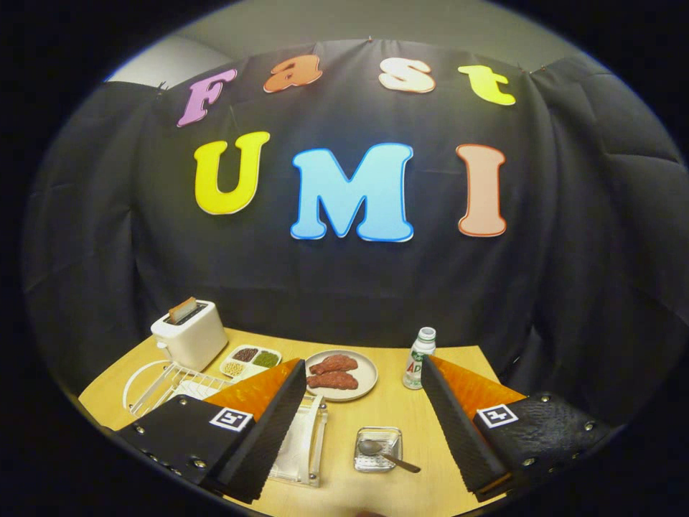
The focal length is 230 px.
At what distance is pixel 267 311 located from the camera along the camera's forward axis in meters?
0.725

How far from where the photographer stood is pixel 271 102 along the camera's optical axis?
58.4 centimetres

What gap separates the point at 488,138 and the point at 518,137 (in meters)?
0.125

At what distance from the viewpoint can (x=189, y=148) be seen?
64.1 cm

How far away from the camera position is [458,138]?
514 millimetres

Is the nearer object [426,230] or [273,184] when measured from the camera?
[426,230]

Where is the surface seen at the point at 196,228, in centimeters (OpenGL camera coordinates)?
(-52.3, 12.4, -70.4)

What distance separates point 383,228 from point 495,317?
48.5 centimetres

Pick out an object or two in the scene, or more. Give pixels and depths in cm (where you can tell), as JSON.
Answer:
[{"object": "table", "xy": [400, 420], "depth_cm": 36.9}, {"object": "dish rack", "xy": [167, 384]}, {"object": "spoon", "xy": [382, 452]}]

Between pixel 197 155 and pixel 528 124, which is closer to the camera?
pixel 528 124

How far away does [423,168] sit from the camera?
21.53 inches

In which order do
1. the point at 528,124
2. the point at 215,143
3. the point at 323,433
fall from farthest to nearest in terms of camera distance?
the point at 215,143
the point at 528,124
the point at 323,433

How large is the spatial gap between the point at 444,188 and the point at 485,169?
0.483ft

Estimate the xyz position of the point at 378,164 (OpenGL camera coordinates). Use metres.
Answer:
(0.084, 0.282, -0.568)

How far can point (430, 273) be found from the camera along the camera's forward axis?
1.986 ft

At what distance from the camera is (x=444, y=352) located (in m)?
0.607

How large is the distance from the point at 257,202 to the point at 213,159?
0.269m

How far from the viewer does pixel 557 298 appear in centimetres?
50.3
